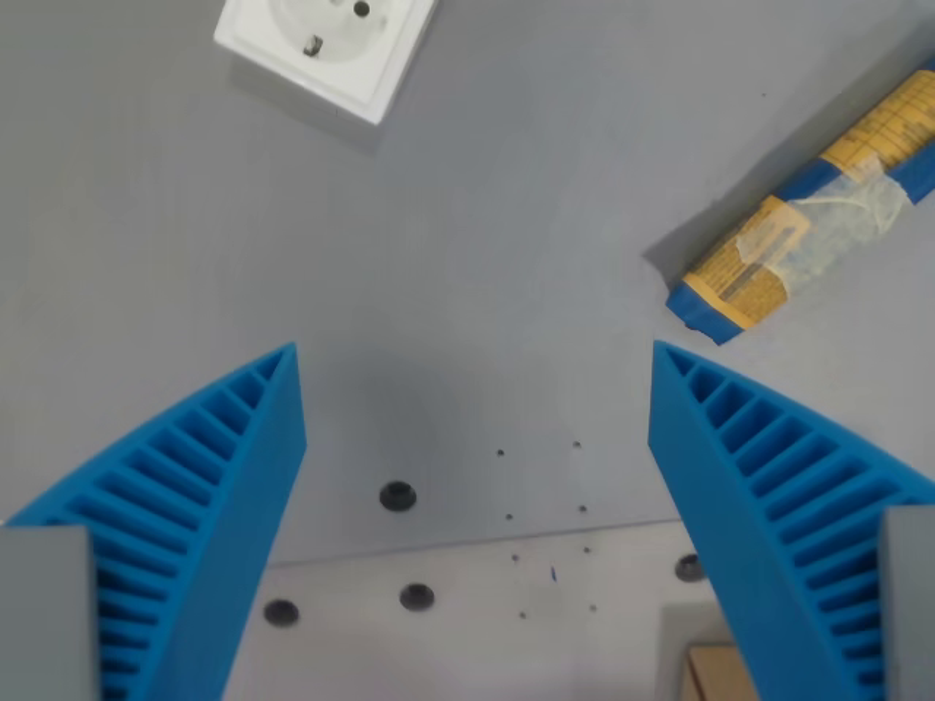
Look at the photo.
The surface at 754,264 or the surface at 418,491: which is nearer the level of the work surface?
The surface at 418,491.

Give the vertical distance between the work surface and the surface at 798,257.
Approx. 0.030 m.

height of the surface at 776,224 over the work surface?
Approx. 0.024 m.

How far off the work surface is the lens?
Approx. 0.362 m.

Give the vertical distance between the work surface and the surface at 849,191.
Approx. 0.030 m.

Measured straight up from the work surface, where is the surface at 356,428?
Approx. 0.000 m.

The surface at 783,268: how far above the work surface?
Approx. 0.030 m.

